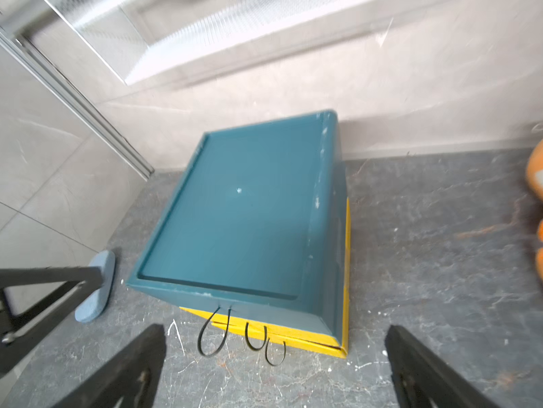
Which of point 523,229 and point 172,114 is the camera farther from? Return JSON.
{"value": "point 172,114"}
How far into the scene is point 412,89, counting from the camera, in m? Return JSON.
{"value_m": 0.382}
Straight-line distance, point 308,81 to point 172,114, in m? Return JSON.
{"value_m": 0.371}
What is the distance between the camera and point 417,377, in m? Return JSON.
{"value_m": 0.076}
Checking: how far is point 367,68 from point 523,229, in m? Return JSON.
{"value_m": 0.327}
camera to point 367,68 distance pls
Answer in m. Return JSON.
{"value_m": 0.378}
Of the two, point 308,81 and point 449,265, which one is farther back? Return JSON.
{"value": "point 308,81"}
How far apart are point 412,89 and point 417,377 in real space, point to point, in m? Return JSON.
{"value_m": 0.432}
